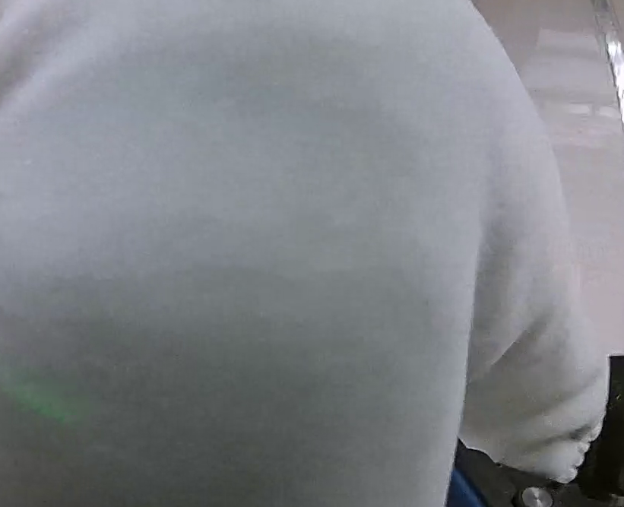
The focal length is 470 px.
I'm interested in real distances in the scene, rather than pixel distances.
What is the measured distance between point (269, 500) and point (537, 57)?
92.3 cm

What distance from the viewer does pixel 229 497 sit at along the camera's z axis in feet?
0.151

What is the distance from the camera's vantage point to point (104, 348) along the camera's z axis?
4.5 cm

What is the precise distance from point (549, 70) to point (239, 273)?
0.905m

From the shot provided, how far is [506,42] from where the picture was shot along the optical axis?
2.555ft

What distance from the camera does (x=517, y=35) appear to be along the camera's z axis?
771 mm

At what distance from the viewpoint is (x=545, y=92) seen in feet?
2.454

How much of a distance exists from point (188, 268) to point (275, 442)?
2.1 cm

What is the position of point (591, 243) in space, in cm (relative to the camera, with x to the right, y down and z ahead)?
(48.8, -1.8, 70.0)

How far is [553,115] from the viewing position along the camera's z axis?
2.432 feet

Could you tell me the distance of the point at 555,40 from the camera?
2.442ft

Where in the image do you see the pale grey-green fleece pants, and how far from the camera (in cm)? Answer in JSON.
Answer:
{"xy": [199, 218], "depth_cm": 4.8}

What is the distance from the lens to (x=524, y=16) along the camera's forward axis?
76.7cm

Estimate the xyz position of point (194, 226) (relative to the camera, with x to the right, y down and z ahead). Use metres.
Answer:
(-0.012, -0.003, 0.048)
